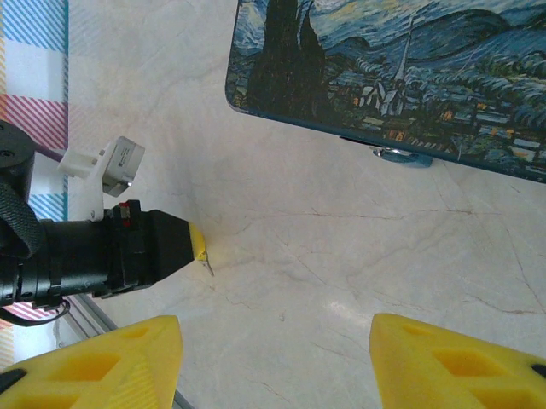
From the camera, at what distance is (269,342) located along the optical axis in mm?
284

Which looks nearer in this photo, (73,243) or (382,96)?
(382,96)

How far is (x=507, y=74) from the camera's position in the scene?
10.2 cm

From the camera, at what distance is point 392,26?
4.88 inches

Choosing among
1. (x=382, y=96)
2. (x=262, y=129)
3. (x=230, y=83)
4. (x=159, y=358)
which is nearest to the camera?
(x=159, y=358)

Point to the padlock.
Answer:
(405, 156)

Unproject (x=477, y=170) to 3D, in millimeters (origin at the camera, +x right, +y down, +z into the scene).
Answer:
(108, -18, 173)

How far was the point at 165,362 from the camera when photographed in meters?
0.08

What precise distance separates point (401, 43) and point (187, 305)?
1.071 feet

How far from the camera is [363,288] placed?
0.728 ft

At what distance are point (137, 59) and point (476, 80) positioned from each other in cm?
39.5

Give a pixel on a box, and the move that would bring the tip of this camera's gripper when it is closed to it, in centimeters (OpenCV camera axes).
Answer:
(384, 68), offset (4.3, -8.7, 3.4)

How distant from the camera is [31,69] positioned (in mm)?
581

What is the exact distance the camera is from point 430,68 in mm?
116

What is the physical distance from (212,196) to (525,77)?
0.26 metres

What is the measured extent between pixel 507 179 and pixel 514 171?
0.07 metres

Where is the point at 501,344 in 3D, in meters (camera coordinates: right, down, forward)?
(0.120, 0.072, 0.171)

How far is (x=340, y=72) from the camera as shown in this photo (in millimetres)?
140

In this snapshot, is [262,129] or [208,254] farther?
[208,254]
